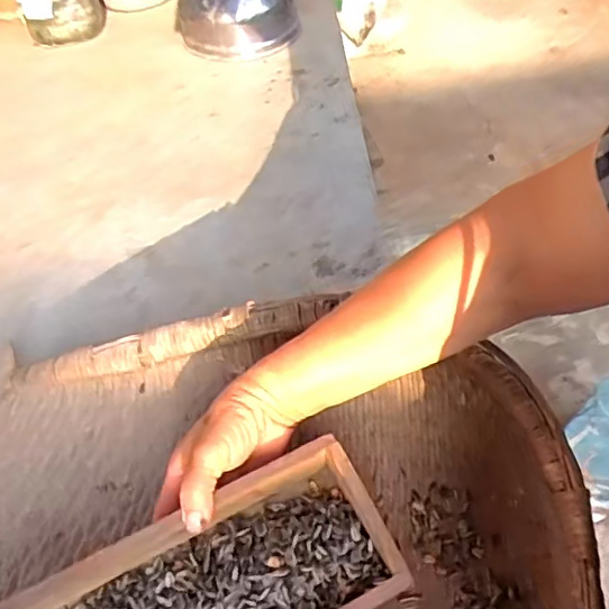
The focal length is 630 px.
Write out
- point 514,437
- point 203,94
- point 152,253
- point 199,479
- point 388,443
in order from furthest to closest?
point 203,94, point 152,253, point 388,443, point 514,437, point 199,479

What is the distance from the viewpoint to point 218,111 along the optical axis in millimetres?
1042

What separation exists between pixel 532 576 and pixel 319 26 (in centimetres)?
106.6

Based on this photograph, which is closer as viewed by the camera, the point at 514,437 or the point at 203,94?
the point at 514,437

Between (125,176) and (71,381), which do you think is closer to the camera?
(71,381)

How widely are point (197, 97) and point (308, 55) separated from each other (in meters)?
0.231

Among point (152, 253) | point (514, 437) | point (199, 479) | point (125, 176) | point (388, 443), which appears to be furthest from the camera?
point (125, 176)

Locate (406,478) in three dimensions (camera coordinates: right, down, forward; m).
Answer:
(0.089, 0.151, 0.546)

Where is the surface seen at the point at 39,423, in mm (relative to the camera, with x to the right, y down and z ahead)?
(-244, 110, 605)

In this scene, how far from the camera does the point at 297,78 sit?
1.066m

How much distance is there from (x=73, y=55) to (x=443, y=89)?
166.0 cm

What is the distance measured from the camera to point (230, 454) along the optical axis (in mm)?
444

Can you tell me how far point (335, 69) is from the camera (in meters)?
1.118

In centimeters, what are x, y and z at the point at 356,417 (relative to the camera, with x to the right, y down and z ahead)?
(4.7, 10.1, 56.5)

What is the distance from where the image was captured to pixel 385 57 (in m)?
2.460

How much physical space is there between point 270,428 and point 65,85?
0.840 meters

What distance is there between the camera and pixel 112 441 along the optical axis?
59.6 centimetres

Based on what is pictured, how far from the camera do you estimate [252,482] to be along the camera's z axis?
1.471ft

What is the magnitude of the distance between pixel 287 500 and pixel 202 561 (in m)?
0.073

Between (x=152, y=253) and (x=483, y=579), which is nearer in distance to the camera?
(x=483, y=579)

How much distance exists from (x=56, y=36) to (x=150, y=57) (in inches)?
7.81

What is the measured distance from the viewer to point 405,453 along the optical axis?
1.806 feet

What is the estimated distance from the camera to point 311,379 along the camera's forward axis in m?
0.451
